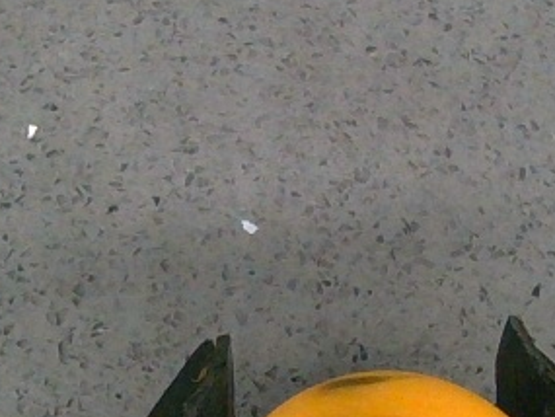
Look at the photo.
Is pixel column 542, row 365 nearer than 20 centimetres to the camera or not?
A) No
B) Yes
B
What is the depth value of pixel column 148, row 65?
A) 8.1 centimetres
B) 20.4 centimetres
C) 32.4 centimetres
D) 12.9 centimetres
B
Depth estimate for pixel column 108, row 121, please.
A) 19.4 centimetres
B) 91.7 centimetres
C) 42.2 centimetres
A
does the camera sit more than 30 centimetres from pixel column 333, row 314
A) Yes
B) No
B
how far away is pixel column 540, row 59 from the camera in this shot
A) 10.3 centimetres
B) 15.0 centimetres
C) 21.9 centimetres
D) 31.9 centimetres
C
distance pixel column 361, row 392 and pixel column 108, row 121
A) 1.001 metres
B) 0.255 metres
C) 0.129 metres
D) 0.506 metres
C
